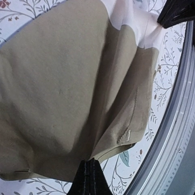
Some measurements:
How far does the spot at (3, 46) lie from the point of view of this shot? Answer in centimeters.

9.5

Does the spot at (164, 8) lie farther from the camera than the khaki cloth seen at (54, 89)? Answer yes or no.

yes

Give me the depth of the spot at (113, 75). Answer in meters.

0.137

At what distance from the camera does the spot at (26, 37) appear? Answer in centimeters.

10.4

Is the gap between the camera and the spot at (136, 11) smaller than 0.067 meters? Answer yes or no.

no

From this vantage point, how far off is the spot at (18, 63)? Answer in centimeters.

10.1

